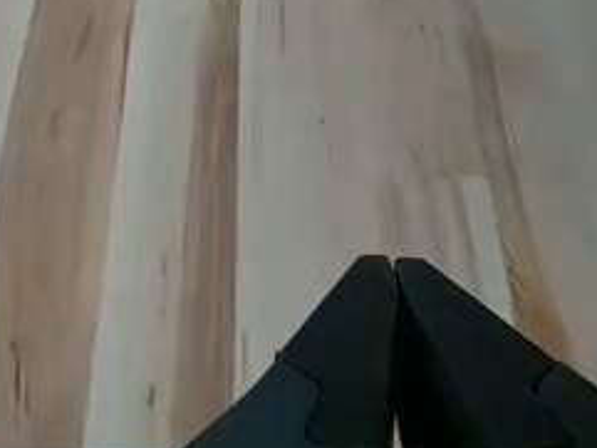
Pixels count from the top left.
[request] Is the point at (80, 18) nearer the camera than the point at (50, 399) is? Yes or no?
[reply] no
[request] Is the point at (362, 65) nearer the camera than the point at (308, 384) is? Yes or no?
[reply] no
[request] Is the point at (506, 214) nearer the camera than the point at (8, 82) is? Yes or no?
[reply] yes
